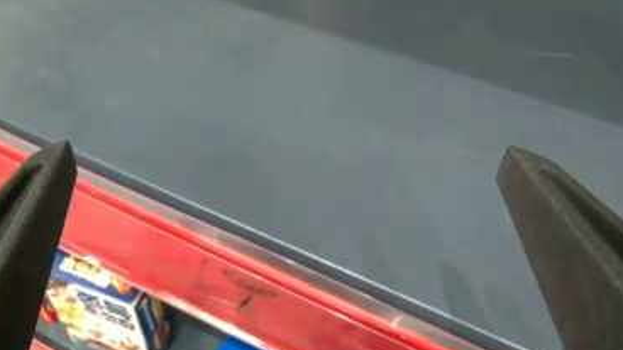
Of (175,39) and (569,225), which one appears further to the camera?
(175,39)

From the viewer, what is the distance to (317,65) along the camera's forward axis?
1.060 ft

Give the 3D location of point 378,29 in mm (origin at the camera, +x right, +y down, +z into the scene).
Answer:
(40, -90, 347)

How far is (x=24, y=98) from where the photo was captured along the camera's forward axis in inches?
11.06

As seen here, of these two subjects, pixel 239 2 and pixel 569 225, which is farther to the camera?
pixel 239 2

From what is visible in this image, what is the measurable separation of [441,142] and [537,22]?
0.128 meters

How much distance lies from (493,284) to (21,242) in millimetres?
206

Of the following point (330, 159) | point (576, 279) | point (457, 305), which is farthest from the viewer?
point (330, 159)

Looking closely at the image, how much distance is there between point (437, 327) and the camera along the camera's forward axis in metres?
0.235

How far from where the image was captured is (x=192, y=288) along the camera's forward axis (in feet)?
0.850

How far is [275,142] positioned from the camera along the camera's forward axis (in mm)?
284

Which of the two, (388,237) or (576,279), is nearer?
(576,279)

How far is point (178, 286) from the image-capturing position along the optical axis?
0.261 metres

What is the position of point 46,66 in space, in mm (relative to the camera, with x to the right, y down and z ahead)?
(-148, -61, 296)

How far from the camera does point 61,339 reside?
581 mm

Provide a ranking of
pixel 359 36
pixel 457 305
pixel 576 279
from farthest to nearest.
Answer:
pixel 359 36, pixel 457 305, pixel 576 279

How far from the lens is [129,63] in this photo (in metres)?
0.306

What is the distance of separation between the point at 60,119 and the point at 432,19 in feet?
0.760

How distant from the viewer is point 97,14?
1.075 feet

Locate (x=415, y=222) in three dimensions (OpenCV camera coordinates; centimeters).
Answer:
(4.7, 2.2, 26.3)

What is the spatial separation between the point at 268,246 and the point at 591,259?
0.168 meters

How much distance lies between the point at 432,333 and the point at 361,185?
0.077m
